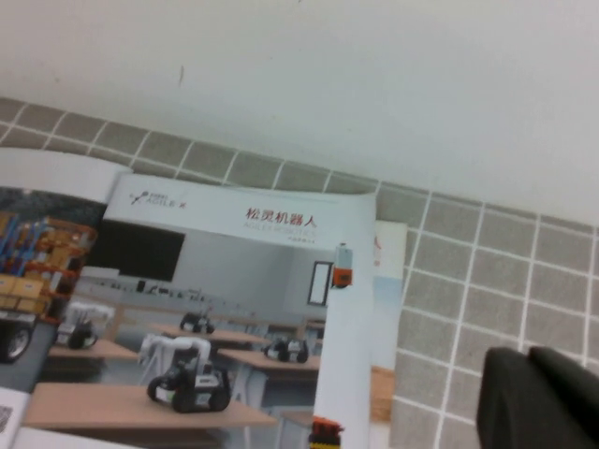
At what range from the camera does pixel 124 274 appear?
48.1 centimetres

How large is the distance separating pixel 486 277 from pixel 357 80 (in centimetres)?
19.8

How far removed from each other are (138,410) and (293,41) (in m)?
0.300

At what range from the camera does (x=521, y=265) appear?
1.612 feet

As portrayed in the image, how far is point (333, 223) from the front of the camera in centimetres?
51.1

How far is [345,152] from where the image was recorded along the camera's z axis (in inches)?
20.74

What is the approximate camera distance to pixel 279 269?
486 millimetres

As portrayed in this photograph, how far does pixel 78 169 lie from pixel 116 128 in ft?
0.240

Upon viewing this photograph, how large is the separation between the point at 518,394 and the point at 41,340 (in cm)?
43.4

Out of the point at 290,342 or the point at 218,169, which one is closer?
the point at 290,342

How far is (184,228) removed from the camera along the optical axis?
507 millimetres

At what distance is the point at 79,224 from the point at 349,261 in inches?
9.58

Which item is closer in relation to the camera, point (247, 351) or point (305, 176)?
point (247, 351)

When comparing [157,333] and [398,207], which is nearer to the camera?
[157,333]

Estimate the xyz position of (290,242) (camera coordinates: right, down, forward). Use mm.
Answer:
(-6, 4, 501)

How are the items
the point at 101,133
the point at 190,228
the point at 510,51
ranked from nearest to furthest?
the point at 510,51 → the point at 190,228 → the point at 101,133

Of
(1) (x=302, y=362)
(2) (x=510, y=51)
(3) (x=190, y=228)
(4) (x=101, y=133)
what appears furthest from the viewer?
(4) (x=101, y=133)

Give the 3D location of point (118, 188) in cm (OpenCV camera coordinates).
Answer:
(-16.7, -4.6, 53.1)

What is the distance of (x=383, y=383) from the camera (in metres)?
0.433

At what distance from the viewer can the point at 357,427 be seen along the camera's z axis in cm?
41.4

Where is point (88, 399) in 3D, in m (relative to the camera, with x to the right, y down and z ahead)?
(-0.156, 0.121, 0.426)

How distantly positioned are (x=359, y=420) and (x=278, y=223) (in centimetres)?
18.6

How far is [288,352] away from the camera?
0.447 m
